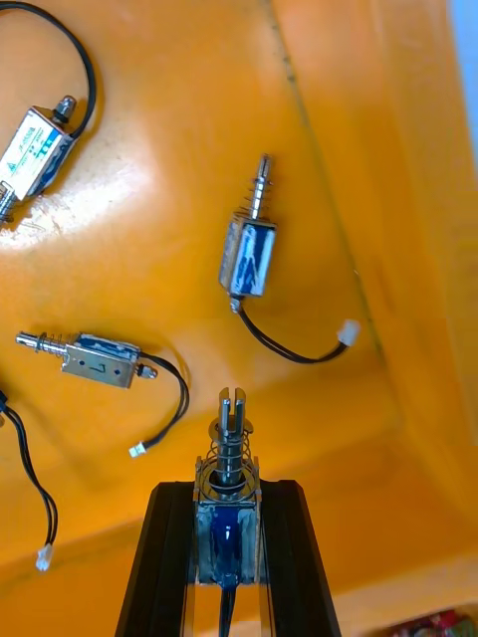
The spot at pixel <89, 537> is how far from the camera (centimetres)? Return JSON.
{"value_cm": 23}
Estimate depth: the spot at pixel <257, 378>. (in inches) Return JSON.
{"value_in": 7}
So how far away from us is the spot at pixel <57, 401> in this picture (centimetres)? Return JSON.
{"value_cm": 19}
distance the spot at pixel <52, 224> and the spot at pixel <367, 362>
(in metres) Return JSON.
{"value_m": 0.15}
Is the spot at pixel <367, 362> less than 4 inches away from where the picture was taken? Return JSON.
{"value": false}
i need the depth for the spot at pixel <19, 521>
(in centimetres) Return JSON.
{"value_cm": 22}
